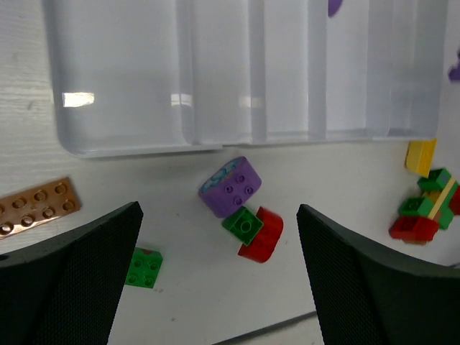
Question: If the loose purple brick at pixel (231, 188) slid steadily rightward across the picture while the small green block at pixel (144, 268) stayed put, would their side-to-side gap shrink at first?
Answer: No.

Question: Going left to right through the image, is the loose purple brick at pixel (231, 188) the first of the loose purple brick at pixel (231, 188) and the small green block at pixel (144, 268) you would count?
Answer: No.

